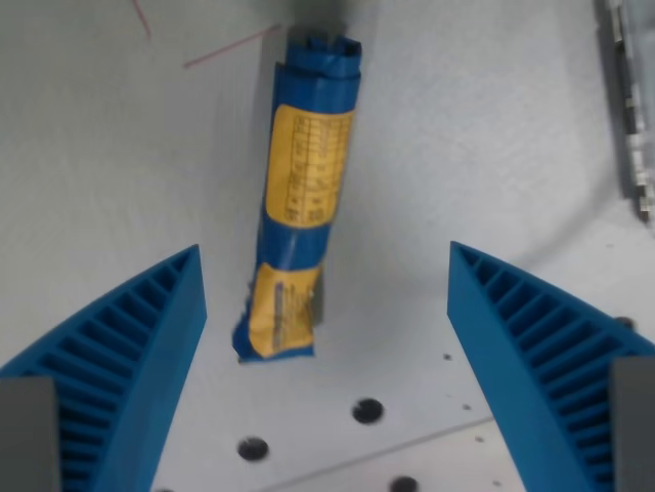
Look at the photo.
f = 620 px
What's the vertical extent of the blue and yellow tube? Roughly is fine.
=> 0.04 m
